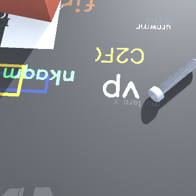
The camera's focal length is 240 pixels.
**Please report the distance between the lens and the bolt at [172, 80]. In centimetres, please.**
Roughly 14.9 centimetres

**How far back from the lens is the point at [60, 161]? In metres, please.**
Roughly 0.140 metres

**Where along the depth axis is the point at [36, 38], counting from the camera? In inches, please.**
Roughly 6.8 inches

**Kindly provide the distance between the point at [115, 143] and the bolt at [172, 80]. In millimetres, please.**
Roughly 51 millimetres

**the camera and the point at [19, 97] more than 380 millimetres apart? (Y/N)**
N

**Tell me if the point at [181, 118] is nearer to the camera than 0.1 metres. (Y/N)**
N

